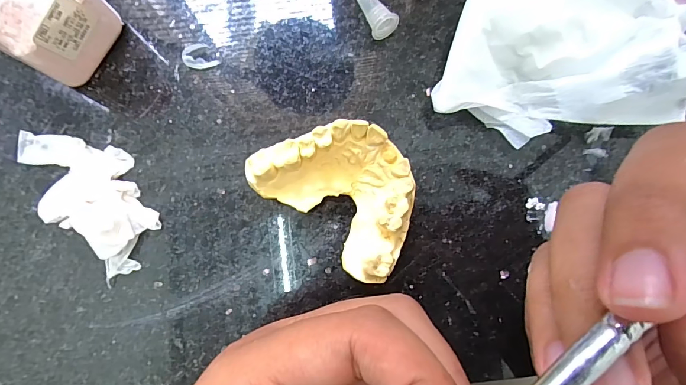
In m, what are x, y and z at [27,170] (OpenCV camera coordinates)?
(-0.143, -0.010, 0.169)

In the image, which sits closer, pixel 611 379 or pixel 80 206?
pixel 611 379

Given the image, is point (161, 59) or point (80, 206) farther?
point (161, 59)

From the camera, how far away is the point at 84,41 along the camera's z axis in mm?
158

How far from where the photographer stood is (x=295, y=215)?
0.549ft

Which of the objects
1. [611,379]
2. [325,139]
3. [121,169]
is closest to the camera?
[611,379]

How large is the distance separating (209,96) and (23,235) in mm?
103

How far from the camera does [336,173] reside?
0.160 m

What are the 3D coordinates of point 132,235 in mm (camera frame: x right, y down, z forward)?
(-91, 19, 161)

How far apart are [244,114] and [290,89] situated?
0.024 metres

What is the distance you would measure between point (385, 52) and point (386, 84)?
0.050 feet

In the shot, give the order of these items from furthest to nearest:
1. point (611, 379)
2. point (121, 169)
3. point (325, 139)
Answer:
point (121, 169) → point (325, 139) → point (611, 379)

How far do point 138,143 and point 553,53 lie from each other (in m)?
0.185

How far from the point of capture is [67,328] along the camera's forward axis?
16.2 cm

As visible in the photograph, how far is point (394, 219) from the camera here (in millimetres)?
144

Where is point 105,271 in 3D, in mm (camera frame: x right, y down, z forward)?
(-102, 34, 161)

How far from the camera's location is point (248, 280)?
0.165 m

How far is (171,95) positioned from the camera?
6.83 inches

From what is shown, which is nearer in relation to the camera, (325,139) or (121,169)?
(325,139)

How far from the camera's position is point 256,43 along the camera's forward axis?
17.7cm

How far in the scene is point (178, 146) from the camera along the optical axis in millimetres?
171

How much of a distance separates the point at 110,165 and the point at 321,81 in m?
0.102

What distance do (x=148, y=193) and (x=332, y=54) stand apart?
10.6 centimetres
